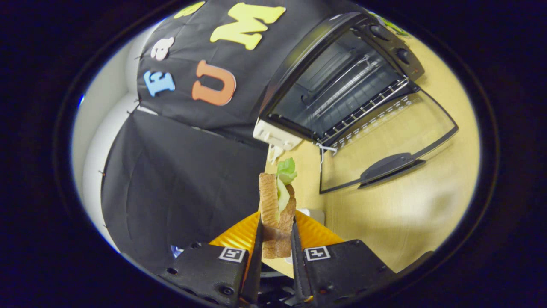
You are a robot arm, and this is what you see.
I'd like the distance from the camera to the white power strip at pixel (x=275, y=134).
Answer:
0.398 metres
how far is it the black cloth wall at pixel (x=183, y=184) to the surface at (x=256, y=144)
Answer:
0.570 metres
What's the depth of the black cloth wall at pixel (x=183, y=184) in this frame?
Answer:
0.702 metres
